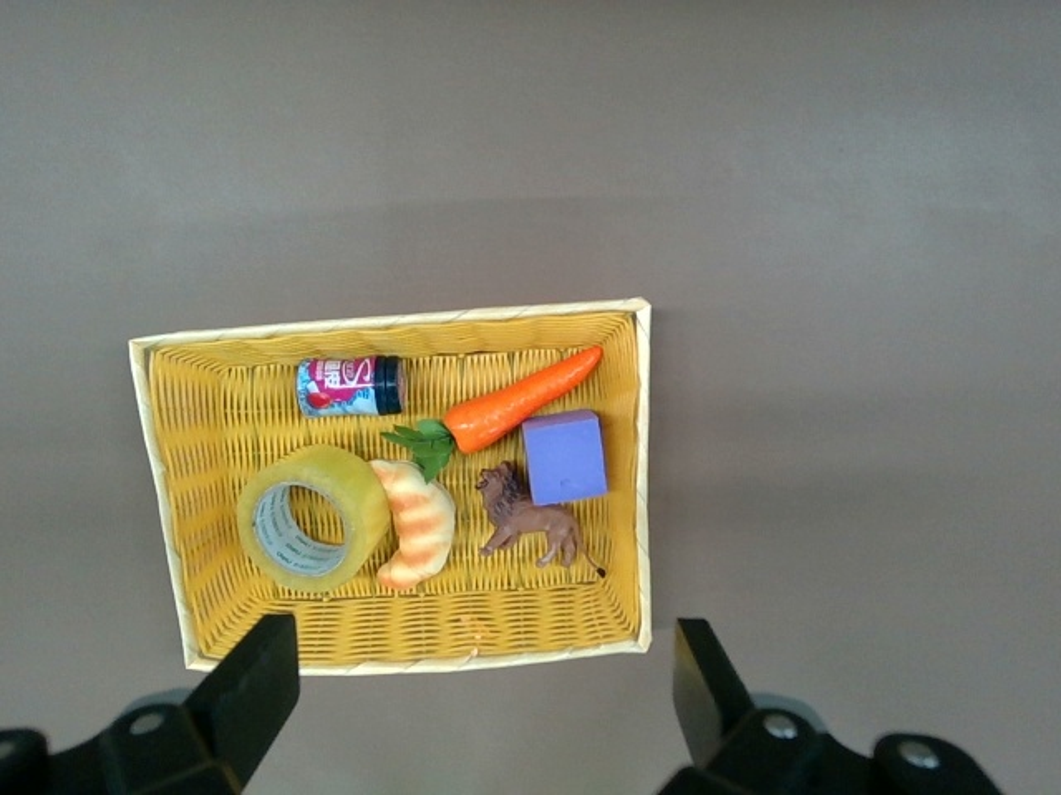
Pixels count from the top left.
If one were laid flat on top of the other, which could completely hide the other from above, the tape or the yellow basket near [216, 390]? The yellow basket.
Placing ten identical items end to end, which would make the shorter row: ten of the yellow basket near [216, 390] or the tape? The tape.
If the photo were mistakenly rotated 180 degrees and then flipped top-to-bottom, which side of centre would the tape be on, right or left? Right.
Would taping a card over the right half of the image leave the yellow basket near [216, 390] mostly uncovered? Yes.
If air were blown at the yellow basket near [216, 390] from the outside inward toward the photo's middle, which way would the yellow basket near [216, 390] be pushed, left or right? Right.
